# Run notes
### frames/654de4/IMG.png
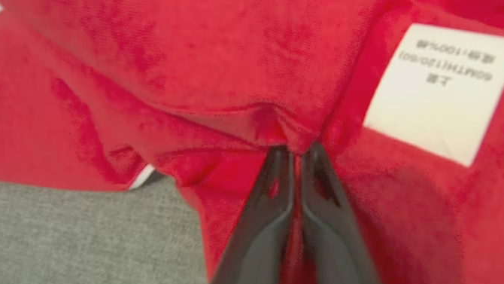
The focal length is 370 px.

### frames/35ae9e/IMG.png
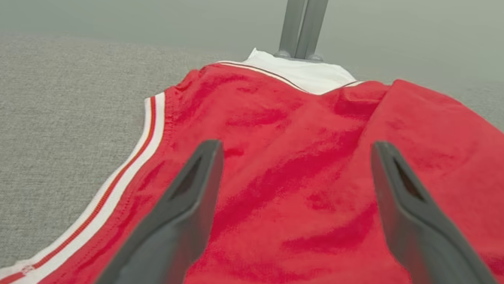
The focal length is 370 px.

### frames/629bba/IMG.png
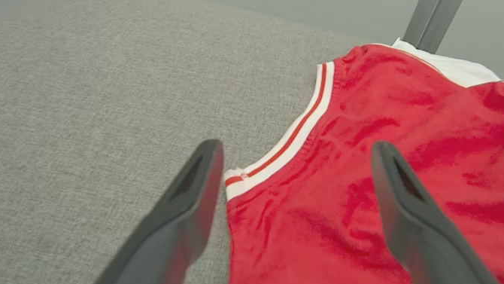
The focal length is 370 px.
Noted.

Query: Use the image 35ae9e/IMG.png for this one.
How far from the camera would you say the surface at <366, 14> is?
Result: 0.694 metres.
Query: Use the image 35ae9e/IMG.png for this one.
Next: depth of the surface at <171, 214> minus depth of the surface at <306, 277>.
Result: -0.104 metres.
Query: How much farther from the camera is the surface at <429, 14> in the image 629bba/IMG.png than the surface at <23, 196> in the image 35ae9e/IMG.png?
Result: 0.444 metres.
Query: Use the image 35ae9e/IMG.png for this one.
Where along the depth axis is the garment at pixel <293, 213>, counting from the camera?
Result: 0.220 metres.
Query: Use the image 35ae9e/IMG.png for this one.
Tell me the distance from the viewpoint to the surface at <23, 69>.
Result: 0.320 metres.
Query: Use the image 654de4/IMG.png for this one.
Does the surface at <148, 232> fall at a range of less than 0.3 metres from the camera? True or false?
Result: True.
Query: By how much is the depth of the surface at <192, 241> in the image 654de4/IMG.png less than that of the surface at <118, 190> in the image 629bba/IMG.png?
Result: 0.105 metres.
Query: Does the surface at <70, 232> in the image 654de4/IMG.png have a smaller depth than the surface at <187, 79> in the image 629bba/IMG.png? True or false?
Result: True.
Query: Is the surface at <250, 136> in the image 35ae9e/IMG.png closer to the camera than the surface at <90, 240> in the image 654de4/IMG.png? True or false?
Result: False.
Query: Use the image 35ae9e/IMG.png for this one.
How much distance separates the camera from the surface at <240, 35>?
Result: 0.705 metres.
